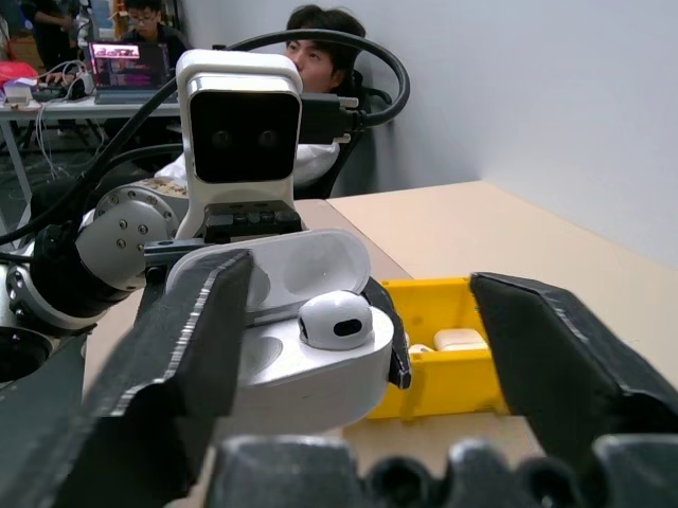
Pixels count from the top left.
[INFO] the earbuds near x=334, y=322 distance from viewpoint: 10 centimetres
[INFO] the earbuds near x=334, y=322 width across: 2 centimetres
